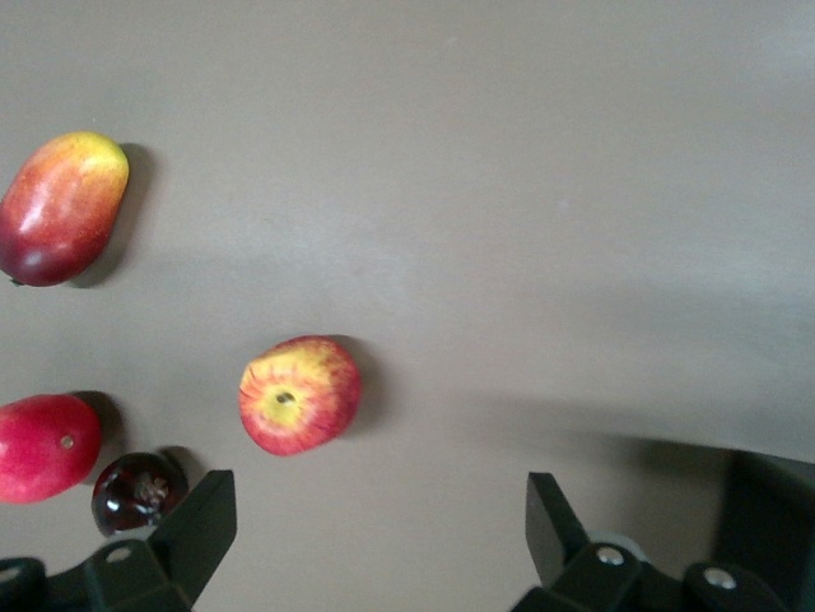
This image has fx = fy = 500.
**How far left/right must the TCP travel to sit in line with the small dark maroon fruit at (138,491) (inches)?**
left 6.8 in

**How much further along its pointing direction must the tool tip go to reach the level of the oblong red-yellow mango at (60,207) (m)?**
0.170 m

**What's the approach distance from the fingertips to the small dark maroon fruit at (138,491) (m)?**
0.155 m

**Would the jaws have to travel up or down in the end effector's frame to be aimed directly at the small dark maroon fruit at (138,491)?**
down

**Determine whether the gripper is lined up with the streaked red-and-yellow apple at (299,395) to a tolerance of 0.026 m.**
no

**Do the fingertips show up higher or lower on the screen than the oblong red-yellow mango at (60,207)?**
lower

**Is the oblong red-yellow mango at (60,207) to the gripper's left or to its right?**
left

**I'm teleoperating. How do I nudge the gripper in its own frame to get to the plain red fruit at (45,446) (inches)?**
left 9.3 in, down 1.7 in and forward 6.3 in

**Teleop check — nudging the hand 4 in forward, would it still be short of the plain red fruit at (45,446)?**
yes

